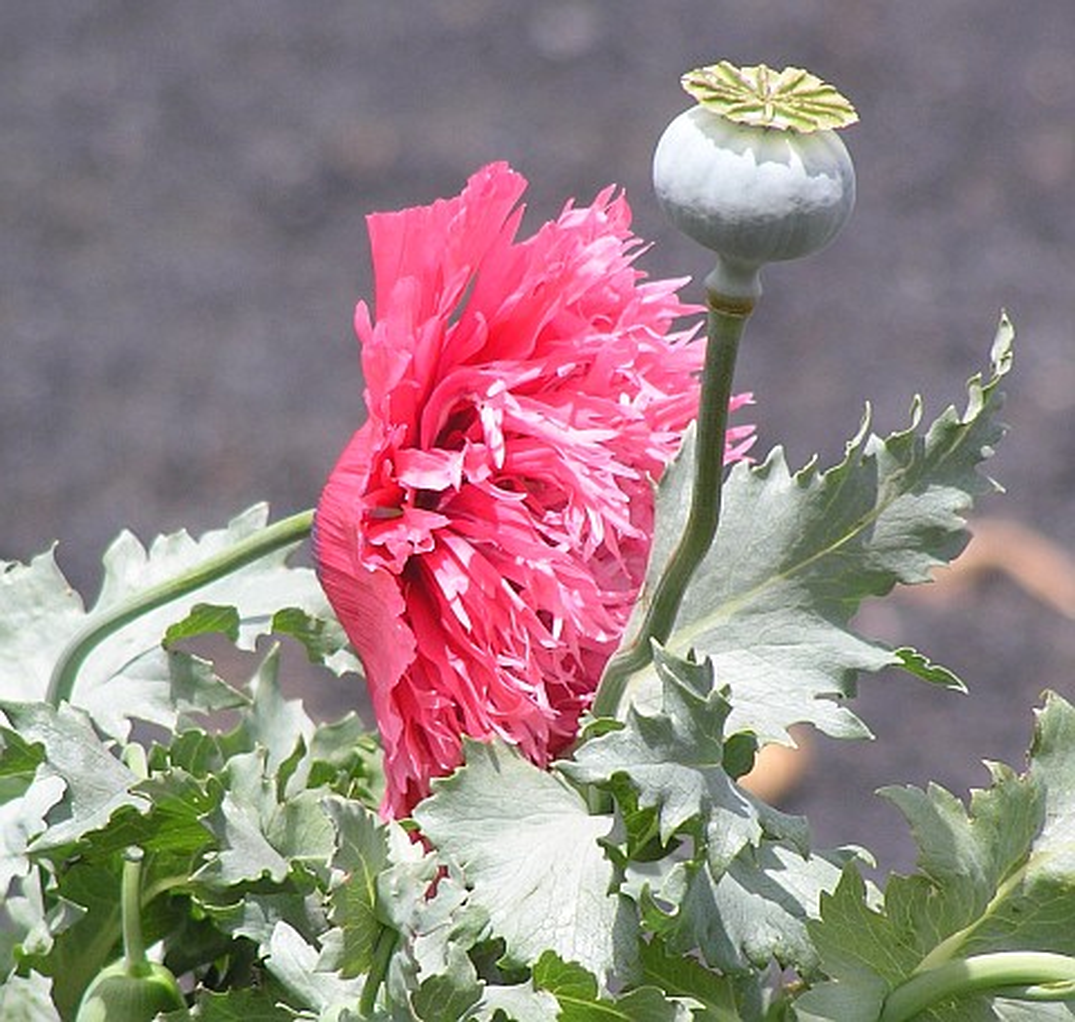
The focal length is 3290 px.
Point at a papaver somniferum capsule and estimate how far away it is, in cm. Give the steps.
Position in the image: (755, 169)
Endpoints: (735, 301), (771, 70)
Size in the image = √((771 − 735)² + (301 − 70)²) = 234 px
Real size ≈ 3.9 cm
Depth = focal length × real size ÷ size in the image = 3290 × 3.9 ÷ 234 = 54.8 cm
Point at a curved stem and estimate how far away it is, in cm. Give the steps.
Position in the image: (697, 505)
Endpoints: (612, 716), (746, 303)
Size in the image = √((746 − 612)² + (716 − 303)²) = 434 px
Real size ≈ 7.6 cm
Depth = focal length × real size ÷ size in the image = 3290 × 7.6 ÷ 434 = 57.6 cm
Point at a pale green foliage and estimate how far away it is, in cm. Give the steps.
Position in the image: (823, 561)
Endpoints: (648, 700), (1011, 337)
Size in the image = √((1011 − 648)² + (700 − 337)²) = 513 px
Real size ≈ 9.8 cm
Depth = focal length × real size ÷ size in the image = 3290 × 9.8 ÷ 513 = 62.8 cm
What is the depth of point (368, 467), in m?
0.633
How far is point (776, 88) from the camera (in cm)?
55.4
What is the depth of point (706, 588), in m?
0.641
